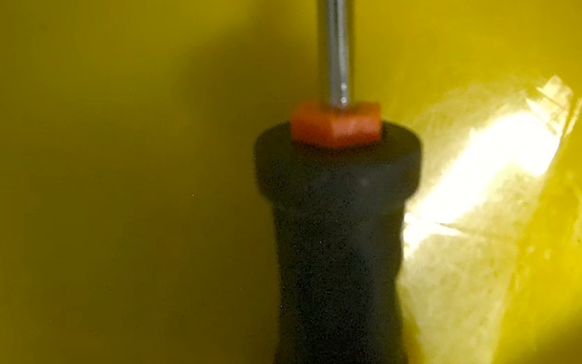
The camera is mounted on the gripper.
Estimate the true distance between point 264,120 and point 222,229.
0.8 inches
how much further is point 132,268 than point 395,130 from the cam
1.0 inches
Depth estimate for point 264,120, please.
3.3 inches
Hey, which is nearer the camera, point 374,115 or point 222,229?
Point 374,115
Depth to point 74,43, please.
3.2 inches
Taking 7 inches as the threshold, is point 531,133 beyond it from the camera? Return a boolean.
False
